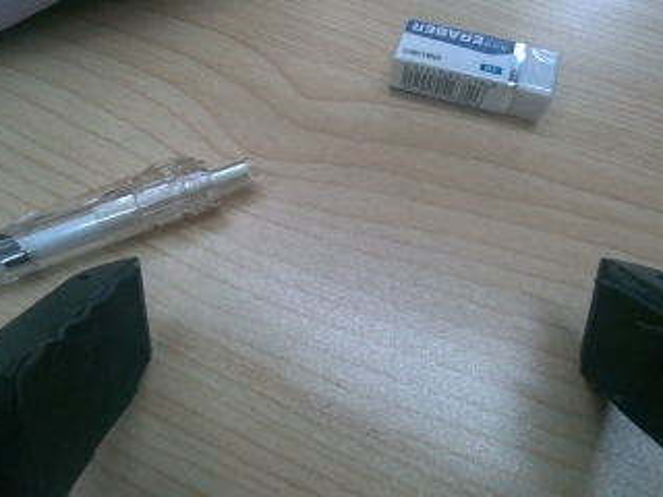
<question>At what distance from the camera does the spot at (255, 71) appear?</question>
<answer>13.5 cm.</answer>
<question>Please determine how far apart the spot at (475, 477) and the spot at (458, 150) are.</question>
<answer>8.0 cm.</answer>
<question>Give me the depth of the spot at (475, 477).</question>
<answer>8.8 cm.</answer>
